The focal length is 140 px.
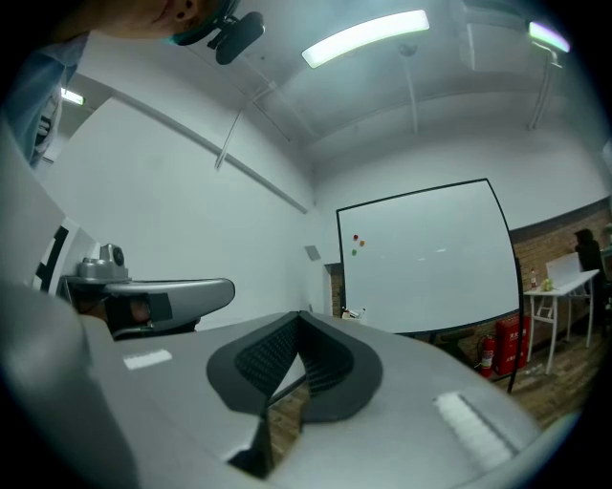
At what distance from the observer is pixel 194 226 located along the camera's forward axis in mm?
782

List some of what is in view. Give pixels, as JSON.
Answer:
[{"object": "red fire extinguisher", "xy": [487, 357]}]

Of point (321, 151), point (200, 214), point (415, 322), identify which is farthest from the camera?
point (321, 151)

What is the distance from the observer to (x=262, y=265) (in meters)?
1.19

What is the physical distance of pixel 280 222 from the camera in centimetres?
149.4

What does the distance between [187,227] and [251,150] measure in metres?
0.96

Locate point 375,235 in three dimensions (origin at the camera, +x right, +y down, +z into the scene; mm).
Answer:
(462, -47, 897)

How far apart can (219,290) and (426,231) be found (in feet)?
3.38

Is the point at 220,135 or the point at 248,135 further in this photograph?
the point at 248,135

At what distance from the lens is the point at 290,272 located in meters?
1.46

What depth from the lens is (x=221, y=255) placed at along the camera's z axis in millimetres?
905

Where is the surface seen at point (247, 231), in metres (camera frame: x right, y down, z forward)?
(-0.470, -0.089, 1.122)

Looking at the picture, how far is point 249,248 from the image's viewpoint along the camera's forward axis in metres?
1.11

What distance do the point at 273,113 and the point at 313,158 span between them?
89.3cm

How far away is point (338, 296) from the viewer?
1742mm

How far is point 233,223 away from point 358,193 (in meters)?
1.50

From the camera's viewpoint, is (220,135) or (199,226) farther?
(220,135)

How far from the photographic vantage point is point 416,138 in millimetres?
1426
